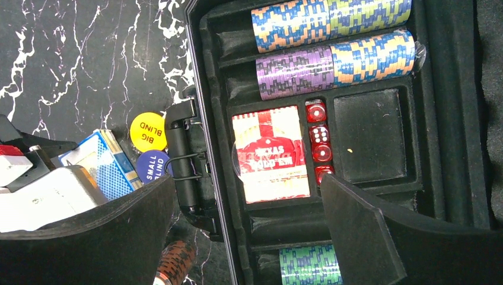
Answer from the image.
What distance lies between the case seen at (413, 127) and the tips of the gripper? 0.187 metres
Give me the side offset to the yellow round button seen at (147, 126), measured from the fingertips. 0.113 metres left
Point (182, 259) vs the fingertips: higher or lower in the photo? lower
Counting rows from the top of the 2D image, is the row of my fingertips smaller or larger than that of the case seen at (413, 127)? larger
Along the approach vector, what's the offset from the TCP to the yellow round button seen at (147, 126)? 0.129 metres
